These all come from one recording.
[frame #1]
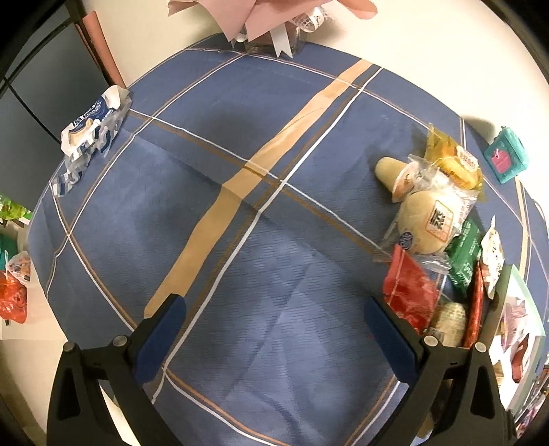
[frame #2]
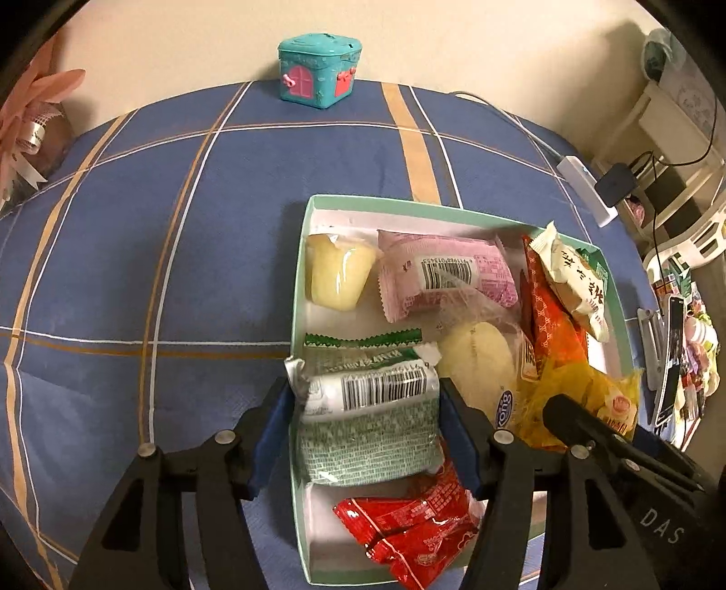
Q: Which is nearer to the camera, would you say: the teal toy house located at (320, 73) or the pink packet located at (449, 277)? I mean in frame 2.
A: The pink packet
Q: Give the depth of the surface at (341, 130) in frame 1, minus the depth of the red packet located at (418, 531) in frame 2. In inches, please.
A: 4.9 inches
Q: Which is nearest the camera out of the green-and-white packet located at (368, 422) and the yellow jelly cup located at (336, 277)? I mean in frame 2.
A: The green-and-white packet
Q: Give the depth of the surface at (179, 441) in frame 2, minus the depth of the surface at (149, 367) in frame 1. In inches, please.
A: 2.6 inches
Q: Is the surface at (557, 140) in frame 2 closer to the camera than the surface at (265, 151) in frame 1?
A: No
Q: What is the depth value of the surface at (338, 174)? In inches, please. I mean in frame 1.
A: 7.8 inches
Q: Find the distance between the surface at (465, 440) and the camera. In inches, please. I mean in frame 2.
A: 3.0 inches
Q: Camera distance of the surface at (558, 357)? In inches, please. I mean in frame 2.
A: 4.7 inches
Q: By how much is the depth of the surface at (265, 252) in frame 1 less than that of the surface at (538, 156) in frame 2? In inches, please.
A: 4.8 inches
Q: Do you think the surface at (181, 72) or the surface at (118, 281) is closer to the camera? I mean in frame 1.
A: The surface at (118, 281)
